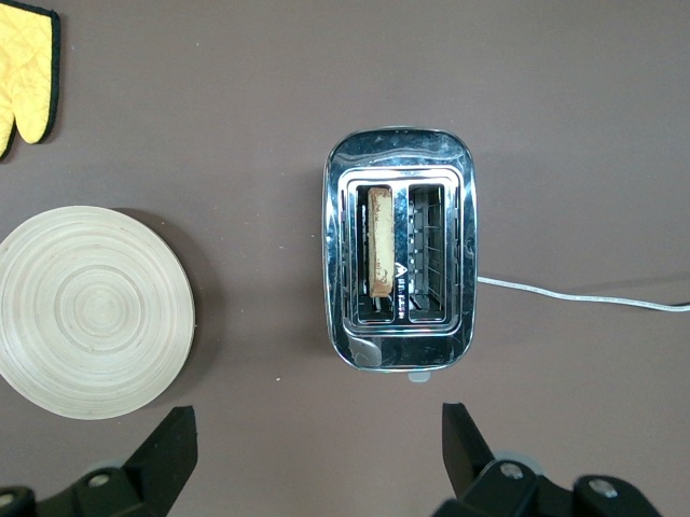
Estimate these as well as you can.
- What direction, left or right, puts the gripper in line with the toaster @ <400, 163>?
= right
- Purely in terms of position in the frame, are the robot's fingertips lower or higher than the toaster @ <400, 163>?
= lower
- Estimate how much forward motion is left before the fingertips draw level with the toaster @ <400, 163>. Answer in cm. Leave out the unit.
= 25.8
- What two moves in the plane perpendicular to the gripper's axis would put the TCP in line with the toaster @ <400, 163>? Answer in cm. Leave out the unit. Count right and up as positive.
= 6.5, 12.5
